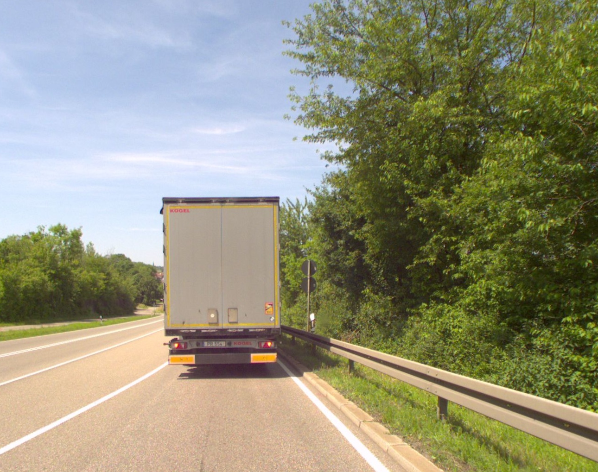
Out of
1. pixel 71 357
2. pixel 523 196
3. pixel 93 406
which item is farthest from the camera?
pixel 71 357

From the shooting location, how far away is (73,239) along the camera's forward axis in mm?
65015

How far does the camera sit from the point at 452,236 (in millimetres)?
10835

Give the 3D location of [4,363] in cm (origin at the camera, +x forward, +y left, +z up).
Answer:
(1184, 875, -364)

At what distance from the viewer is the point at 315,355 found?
42.4 feet

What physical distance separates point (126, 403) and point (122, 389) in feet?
4.65

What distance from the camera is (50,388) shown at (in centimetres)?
777

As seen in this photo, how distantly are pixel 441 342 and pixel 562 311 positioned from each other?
319cm

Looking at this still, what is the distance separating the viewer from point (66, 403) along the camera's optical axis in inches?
259

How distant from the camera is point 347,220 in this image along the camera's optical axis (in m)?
17.1

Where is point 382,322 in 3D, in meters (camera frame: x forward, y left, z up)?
(15.94, -2.79, -3.00)

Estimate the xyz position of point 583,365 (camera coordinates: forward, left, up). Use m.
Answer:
(6.68, -3.87, -1.81)

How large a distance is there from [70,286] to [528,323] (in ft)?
193

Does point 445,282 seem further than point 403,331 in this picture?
No

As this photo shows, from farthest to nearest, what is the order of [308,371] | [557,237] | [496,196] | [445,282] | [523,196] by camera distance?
[445,282] > [308,371] > [496,196] > [523,196] > [557,237]

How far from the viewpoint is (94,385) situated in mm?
8247

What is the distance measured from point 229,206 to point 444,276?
244 inches

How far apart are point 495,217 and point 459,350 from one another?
115 inches

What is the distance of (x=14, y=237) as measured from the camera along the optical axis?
6859 cm

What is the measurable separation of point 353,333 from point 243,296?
823 cm

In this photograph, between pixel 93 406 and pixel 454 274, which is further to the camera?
pixel 454 274

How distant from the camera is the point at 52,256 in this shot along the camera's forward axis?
52.2 m

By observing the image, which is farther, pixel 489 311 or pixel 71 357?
pixel 71 357
